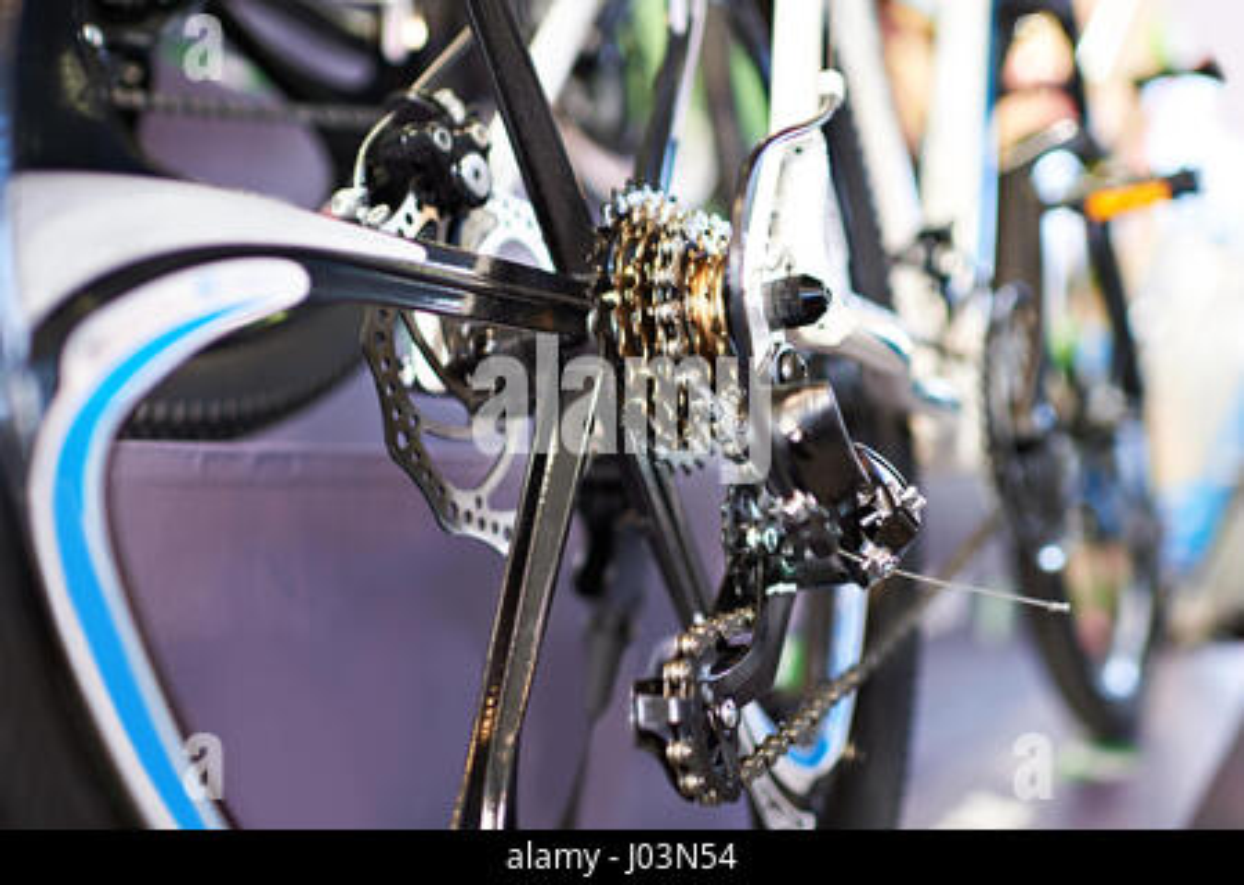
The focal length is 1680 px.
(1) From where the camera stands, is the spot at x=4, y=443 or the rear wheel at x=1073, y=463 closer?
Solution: The spot at x=4, y=443.
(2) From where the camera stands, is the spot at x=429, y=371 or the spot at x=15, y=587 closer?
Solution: The spot at x=15, y=587.
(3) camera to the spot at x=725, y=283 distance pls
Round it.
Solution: 1.01 metres.
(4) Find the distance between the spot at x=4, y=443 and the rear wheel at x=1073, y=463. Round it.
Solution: 1.13 metres.
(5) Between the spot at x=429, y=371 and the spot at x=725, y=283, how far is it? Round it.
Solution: 0.20 metres.
